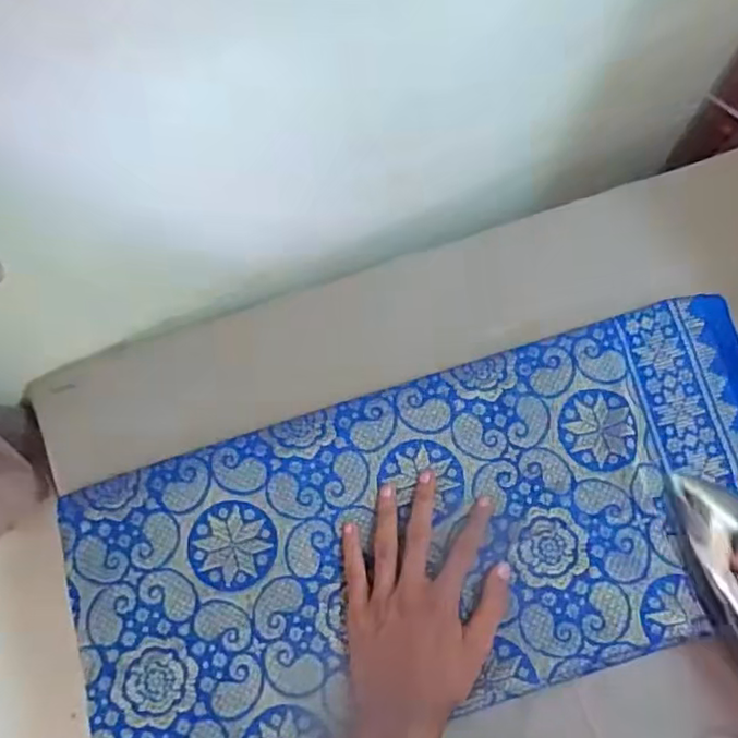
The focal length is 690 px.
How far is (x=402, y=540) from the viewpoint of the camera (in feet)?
1.73

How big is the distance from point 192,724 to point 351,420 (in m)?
0.25

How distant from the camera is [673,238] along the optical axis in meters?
0.67

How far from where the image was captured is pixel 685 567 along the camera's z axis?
50.4cm

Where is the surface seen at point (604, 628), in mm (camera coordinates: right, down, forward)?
(173, 191, 483)

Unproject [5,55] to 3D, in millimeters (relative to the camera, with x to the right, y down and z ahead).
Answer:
(-189, -164, 393)

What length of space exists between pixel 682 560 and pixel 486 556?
0.15 m

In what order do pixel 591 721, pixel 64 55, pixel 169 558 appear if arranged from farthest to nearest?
pixel 169 558 > pixel 591 721 > pixel 64 55

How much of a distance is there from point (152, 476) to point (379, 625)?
8.63 inches

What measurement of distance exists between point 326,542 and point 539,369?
22.2 centimetres

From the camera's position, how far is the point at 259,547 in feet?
1.77

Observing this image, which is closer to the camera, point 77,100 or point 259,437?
point 77,100

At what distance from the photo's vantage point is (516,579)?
1.684 feet

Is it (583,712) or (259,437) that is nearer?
(583,712)

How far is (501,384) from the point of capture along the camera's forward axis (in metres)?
0.56

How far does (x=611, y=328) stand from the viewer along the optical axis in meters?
0.57

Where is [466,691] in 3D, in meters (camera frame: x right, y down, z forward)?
(0.069, 0.230, 0.473)

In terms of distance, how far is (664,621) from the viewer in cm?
47.8

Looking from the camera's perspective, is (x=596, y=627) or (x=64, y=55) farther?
(x=596, y=627)

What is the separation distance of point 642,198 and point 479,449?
1.055ft

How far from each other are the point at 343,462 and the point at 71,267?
0.24 meters

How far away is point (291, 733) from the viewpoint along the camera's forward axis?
490mm

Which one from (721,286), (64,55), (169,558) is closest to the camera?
(64,55)
